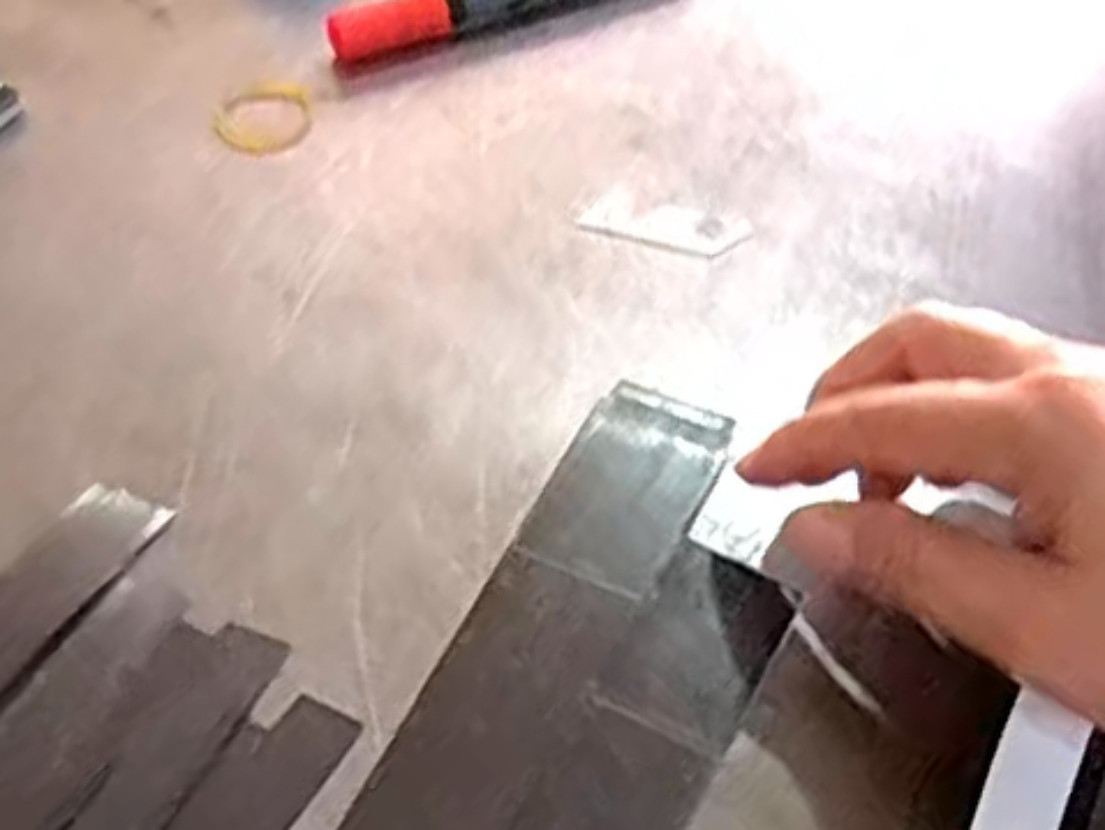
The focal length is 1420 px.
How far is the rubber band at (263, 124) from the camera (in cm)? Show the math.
Opposite edges: (214, 120), (313, 119)
Physical size ≈ 3.0 cm
Apparent size = √((313 - 214)² + (120 - 119)²) = 99 px
Depth = focal length · physical size / apparent size = 1420 · 3.0 / 99 = 43.0 cm
